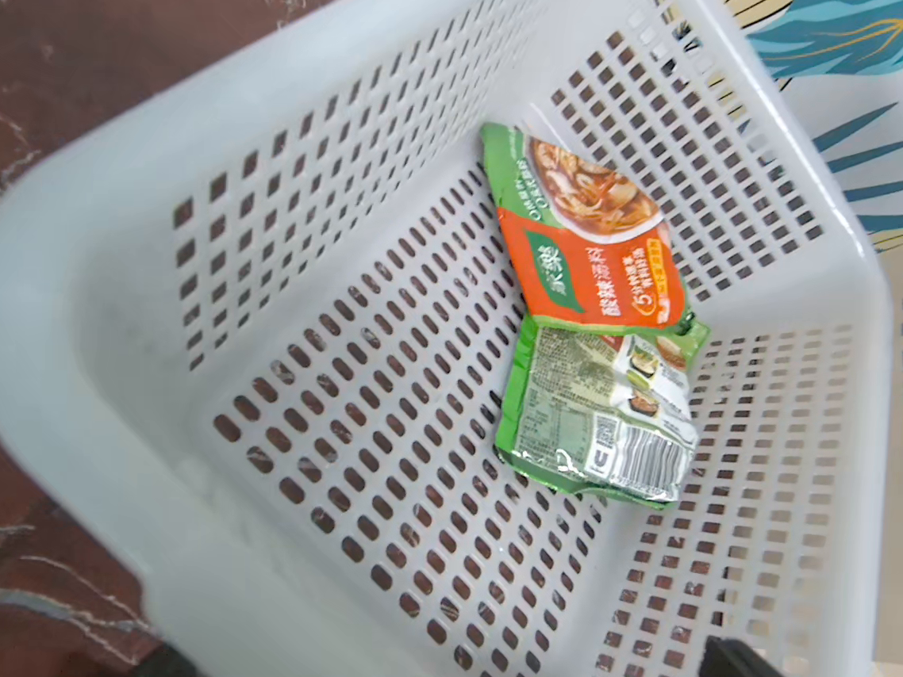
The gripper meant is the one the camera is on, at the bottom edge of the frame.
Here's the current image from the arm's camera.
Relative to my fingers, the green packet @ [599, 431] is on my right.
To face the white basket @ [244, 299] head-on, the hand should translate 68 millimetres left and 25 millimetres up.
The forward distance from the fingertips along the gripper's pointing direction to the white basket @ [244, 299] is 105 millimetres.
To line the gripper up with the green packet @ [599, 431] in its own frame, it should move 75 millimetres right and 60 millimetres down.
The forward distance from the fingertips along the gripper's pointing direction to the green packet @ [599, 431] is 159 millimetres.
